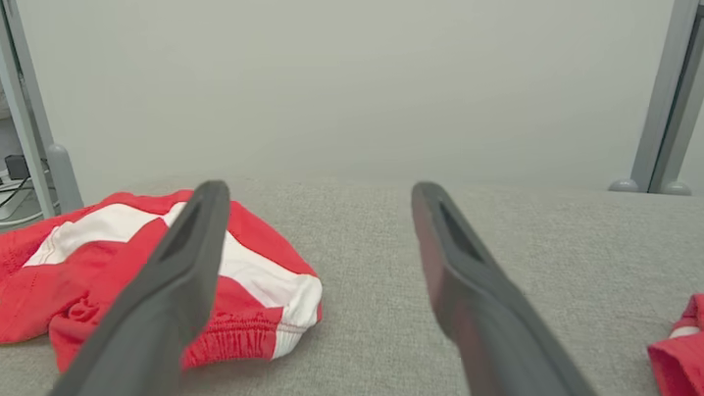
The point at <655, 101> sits 64.4 cm from the camera.
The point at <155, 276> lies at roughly 7.8 cm from the camera.
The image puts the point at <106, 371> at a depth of 6.4 cm.
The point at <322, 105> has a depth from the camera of 72.7 cm.
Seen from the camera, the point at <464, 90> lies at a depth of 67.9 cm.
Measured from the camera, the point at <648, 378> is 24.3 cm away.
